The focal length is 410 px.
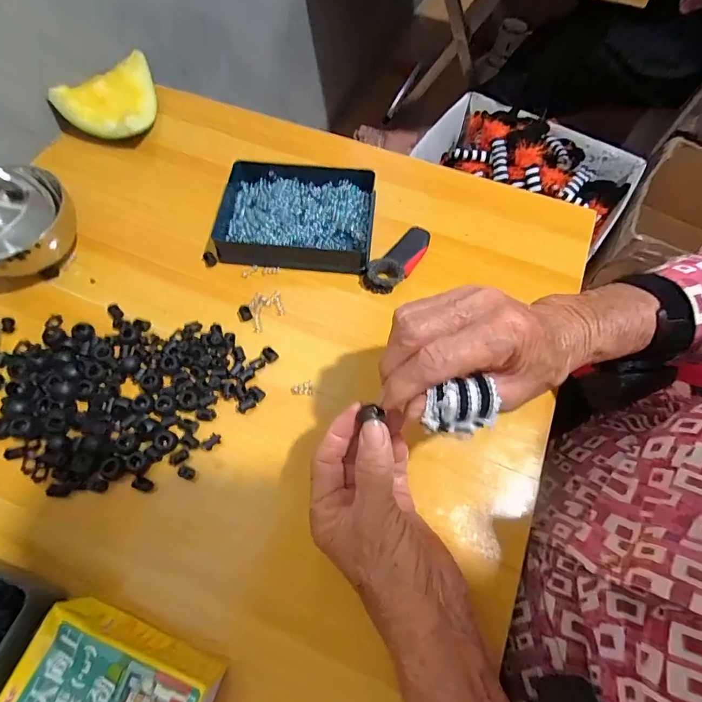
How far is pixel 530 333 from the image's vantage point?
0.22m

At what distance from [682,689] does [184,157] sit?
0.57 m

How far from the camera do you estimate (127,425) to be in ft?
1.06

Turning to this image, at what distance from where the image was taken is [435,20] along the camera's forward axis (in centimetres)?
159.6

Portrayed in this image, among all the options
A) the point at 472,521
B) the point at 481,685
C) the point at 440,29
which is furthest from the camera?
the point at 440,29

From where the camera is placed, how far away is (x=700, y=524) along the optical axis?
19.9 centimetres

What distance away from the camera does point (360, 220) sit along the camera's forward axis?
40.5 centimetres

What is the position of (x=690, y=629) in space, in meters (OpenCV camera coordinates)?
(0.154, 0.126, 0.182)

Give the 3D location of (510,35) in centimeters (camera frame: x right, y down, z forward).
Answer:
(39.9, -78.6, 102.0)

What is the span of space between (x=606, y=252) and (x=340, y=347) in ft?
2.17

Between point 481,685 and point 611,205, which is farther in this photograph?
point 611,205

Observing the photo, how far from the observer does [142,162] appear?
1.517ft

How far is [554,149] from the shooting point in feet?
2.49

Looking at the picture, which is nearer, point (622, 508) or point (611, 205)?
point (622, 508)

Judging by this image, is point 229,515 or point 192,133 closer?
point 229,515

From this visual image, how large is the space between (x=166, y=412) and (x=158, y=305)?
109mm

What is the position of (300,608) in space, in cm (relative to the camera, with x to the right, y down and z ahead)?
(-3.4, 17.5, 27.5)

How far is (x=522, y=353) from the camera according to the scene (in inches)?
8.60

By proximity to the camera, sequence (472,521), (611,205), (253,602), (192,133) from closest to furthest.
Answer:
(253,602)
(472,521)
(192,133)
(611,205)

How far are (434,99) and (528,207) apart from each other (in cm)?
85.9

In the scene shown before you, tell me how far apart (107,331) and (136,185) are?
0.611ft

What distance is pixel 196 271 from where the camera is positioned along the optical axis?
0.40 metres

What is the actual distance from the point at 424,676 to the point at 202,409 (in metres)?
0.23
